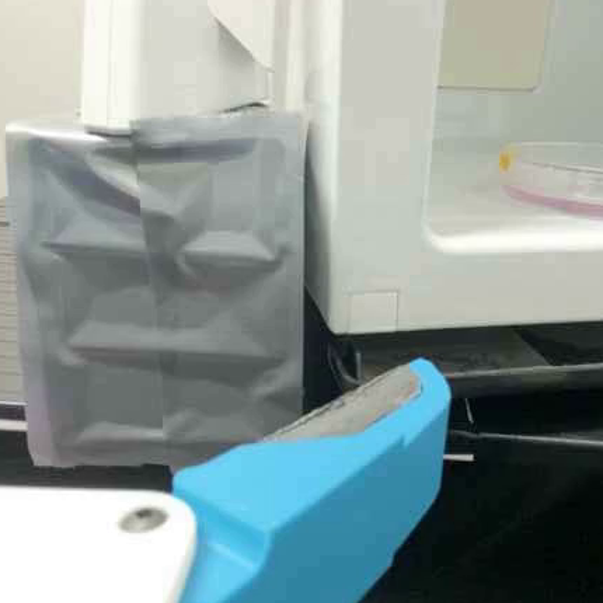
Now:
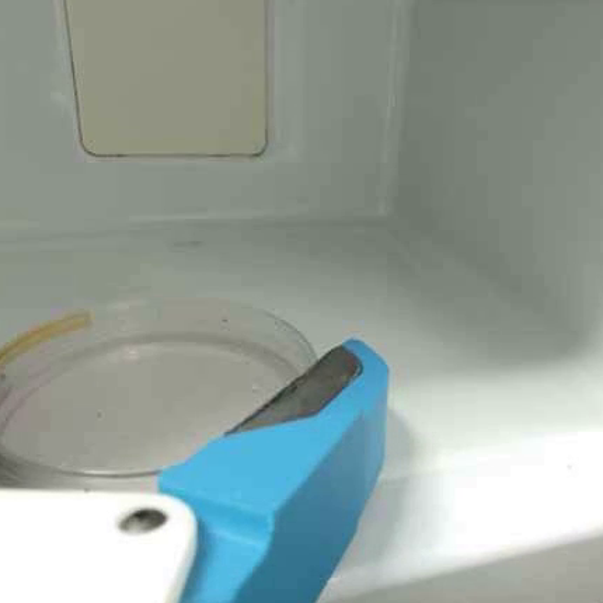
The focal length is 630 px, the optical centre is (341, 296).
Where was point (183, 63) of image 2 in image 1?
[492, 20]
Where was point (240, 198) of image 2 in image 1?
[514, 123]
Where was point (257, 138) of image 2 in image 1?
[532, 78]
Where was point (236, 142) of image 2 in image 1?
[519, 79]
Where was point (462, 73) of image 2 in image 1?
out of view
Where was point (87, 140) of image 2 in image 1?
hidden
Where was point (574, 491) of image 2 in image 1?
out of view
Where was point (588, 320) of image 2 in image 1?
out of view
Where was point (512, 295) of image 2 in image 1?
out of view
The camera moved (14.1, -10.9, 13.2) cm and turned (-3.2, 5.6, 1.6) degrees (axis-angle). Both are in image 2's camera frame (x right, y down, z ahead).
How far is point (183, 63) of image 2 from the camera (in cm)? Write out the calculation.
Match in image 1: (492, 20)
Lens distortion: small
With the camera's turn undone = (492, 20) rotated by (3.2, -5.6, -1.6) degrees = (423, -21)
Disparity in x = 423 - 183 = 240 px
Pixels from centre = 423 - 341 = 82 px
Depth = (focal length * move right - pixels from centre * move ahead) / disparity = (630 * 14.1 - 82 * 13.2) / 240 = (8883 - 1082.4) / 240 = 7800.6 / 240 = 32.5 cm
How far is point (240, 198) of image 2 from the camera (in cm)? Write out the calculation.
Match in image 1: (514, 123)
Lens distortion: small
With the camera's turn undone = (514, 123) rotated by (3.2, -5.6, -1.6) degrees = (446, 85)
Disparity in x = 446 - 240 = 206 px
Pixels from centre = 446 - 341 = 105 px
Depth = (focal length * move right - pixels from centre * move ahead) / disparity = (630 * 14.1 - 105 * 13.2) / 206 = (8883 - 1386) / 206 = 7497 / 206 = 36.4 cm
